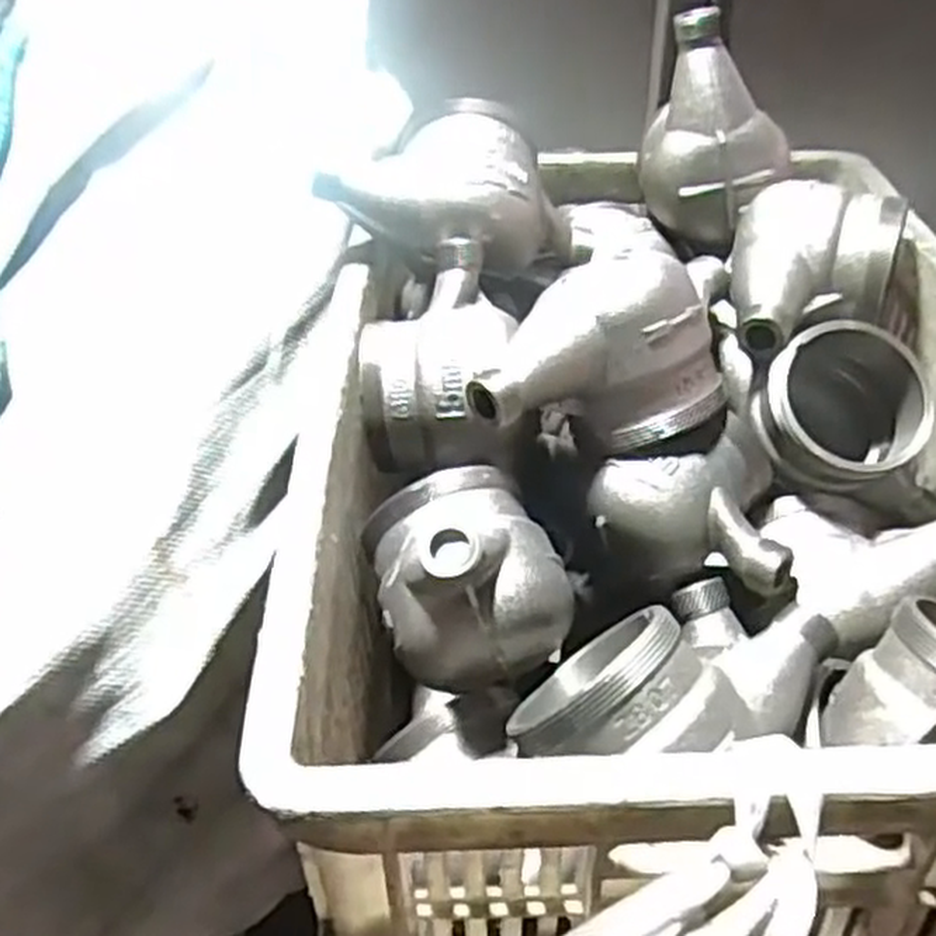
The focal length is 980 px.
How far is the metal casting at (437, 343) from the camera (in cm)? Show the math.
Edge pixels: (448, 240), (448, 468)
Physical size ≈ 11.5 cm
Size in pixels = 468 - 240 = 228 px
Distance from the camera = focal length × physical size / size in pixels = 980 × 11.5 / 228 = 49.4 cm
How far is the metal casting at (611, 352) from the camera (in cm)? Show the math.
Edge pixels: (467, 386), (723, 388)
Physical size ≈ 12.0 cm
Size in pixels = √((723 - 467)² + (388 - 386)²) = 256 px
Distance from the camera = focal length × physical size / size in pixels = 980 × 12.0 / 256 = 45.9 cm
